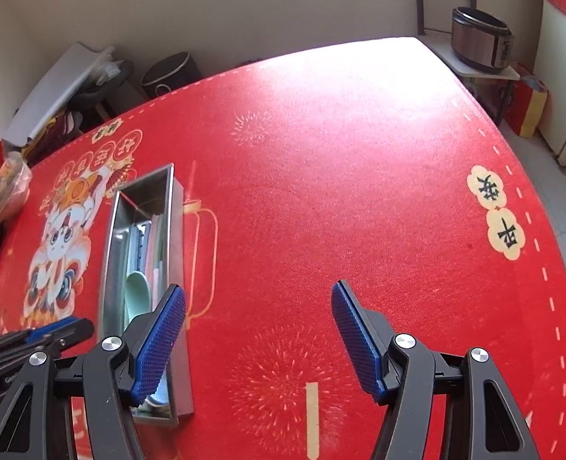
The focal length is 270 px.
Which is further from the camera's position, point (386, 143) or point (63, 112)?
point (63, 112)

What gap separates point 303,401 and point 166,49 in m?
1.338

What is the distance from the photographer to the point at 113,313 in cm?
24.4

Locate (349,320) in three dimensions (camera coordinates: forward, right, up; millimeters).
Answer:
(99, 26, -34)

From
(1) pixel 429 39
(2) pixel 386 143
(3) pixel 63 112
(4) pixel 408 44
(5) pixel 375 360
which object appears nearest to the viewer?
(5) pixel 375 360

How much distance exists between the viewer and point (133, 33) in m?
0.843

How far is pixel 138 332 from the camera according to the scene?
0.081 meters

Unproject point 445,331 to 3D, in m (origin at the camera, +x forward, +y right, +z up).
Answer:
(0.191, 0.139, -0.085)

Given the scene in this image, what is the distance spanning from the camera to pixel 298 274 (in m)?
0.248

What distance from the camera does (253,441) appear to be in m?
0.181

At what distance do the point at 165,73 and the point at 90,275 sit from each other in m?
0.937

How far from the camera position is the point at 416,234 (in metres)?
0.237

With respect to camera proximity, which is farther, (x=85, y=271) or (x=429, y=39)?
(x=429, y=39)

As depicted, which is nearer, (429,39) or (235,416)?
(235,416)

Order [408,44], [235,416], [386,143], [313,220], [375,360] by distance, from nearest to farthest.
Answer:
[375,360], [235,416], [313,220], [386,143], [408,44]

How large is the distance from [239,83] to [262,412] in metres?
0.486

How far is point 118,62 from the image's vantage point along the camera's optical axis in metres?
0.835

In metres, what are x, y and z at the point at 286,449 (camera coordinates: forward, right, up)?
(0.173, 0.009, -0.182)

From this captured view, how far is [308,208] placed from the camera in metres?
0.279

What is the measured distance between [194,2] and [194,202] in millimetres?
1042

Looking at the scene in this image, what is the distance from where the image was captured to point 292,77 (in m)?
0.404

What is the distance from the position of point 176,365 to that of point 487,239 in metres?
0.312

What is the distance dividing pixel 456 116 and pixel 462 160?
0.080 m
